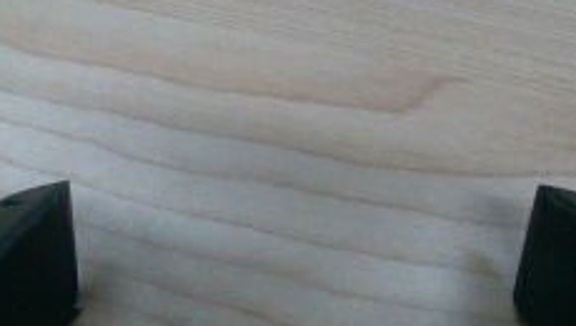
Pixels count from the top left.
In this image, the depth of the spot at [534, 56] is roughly 13.3 cm.
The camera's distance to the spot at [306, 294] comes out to 10.0 cm.
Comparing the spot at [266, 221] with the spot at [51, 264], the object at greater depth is the spot at [266, 221].
